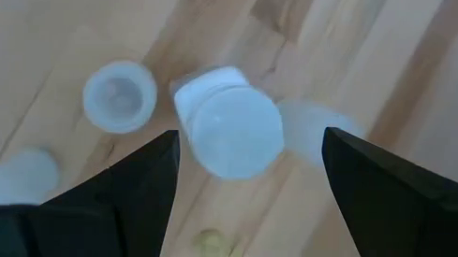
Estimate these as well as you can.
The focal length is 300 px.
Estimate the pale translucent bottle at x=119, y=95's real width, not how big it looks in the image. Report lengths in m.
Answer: 0.032
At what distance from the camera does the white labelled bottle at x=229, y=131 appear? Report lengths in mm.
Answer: 126
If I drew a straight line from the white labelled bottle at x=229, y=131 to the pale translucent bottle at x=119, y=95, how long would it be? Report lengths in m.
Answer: 0.052
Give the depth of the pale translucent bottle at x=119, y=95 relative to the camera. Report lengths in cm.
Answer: 13.6
